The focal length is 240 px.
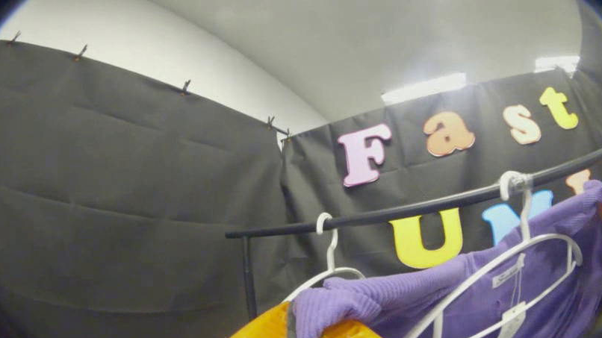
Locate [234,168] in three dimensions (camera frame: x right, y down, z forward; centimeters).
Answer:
(-33.5, -0.5, 116.4)

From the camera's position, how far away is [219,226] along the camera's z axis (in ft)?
3.128

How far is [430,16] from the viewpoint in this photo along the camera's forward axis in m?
1.388

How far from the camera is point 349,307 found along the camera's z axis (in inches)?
3.84

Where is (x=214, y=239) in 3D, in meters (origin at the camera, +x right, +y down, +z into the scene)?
(-0.357, 0.332, 0.903)

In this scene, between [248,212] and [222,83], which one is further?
[222,83]

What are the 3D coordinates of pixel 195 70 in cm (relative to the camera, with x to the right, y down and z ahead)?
(-74.0, -79.8, 143.9)

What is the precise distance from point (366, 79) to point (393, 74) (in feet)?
1.008

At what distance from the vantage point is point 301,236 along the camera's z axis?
44.92 inches

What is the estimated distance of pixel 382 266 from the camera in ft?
2.904

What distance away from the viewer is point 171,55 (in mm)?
1312

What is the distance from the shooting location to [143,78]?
3.051 feet

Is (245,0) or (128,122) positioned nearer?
(128,122)

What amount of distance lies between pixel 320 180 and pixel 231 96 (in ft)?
3.227

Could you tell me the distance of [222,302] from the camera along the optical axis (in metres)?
0.779

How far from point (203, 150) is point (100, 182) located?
1.743ft

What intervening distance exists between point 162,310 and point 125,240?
1.012 feet

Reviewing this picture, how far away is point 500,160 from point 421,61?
5.578 ft

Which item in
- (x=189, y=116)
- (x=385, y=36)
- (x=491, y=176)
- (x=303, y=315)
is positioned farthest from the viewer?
(x=385, y=36)

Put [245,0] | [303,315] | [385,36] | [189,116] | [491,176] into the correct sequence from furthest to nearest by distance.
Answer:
1. [385,36]
2. [245,0]
3. [189,116]
4. [491,176]
5. [303,315]

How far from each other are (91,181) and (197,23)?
1.968 metres

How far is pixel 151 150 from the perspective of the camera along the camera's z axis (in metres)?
0.853

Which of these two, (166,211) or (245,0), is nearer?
(166,211)
